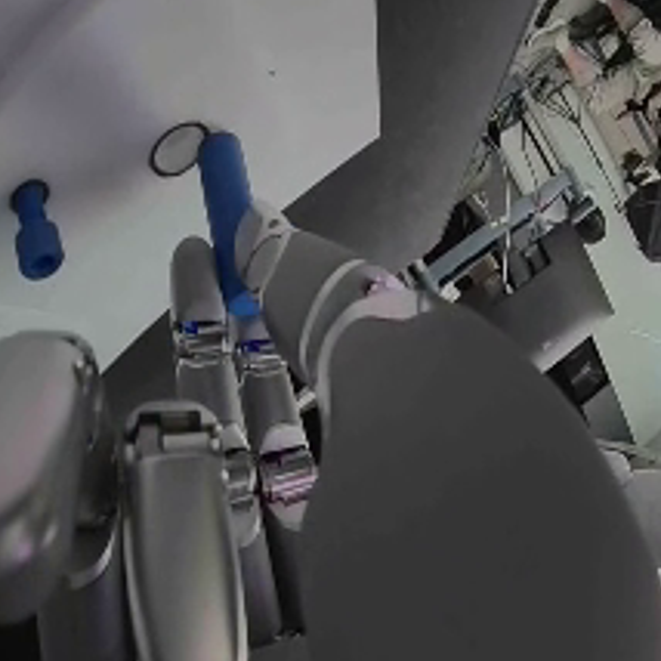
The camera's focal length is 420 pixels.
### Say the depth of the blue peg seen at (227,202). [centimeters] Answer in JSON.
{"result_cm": 13.9}

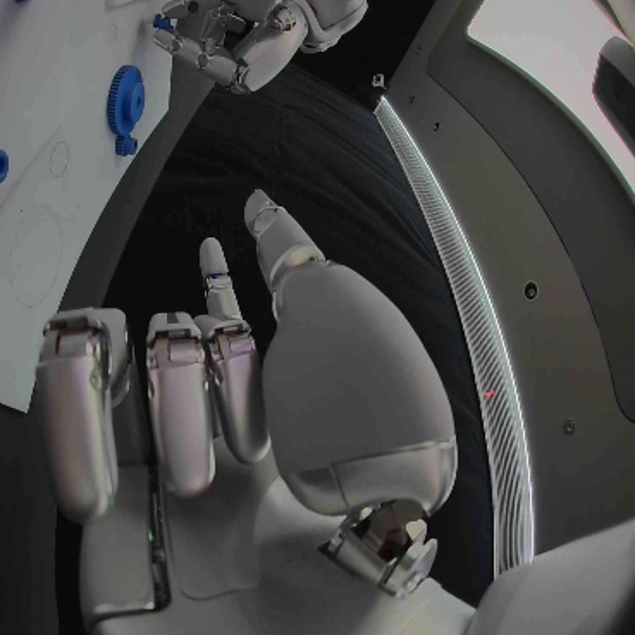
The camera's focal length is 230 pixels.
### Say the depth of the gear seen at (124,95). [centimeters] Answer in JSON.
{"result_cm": 12.4}

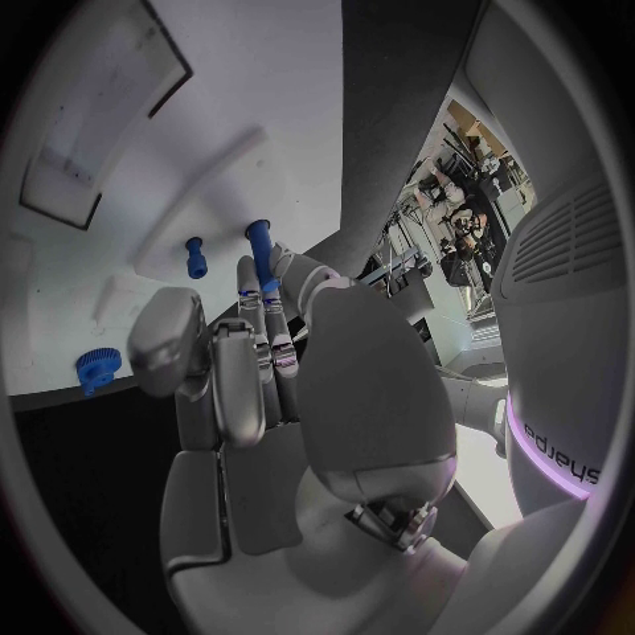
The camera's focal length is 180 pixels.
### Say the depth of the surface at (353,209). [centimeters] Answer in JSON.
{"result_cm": 21.3}

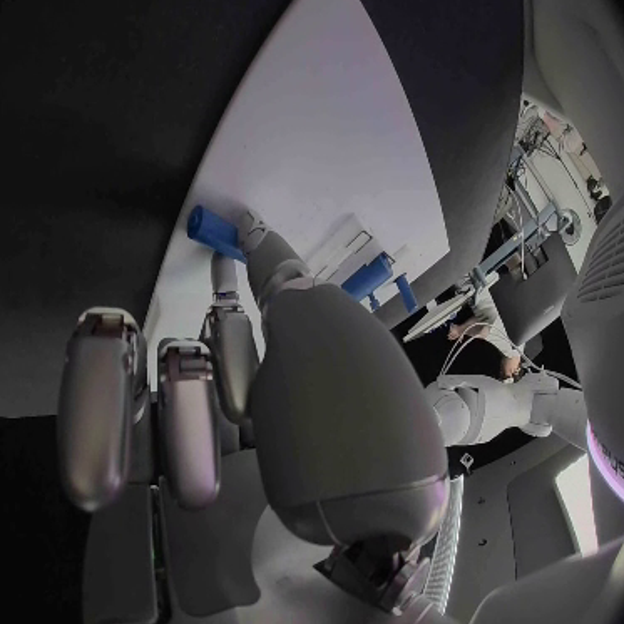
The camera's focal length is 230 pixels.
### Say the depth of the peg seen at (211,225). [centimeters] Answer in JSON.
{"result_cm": 10.0}

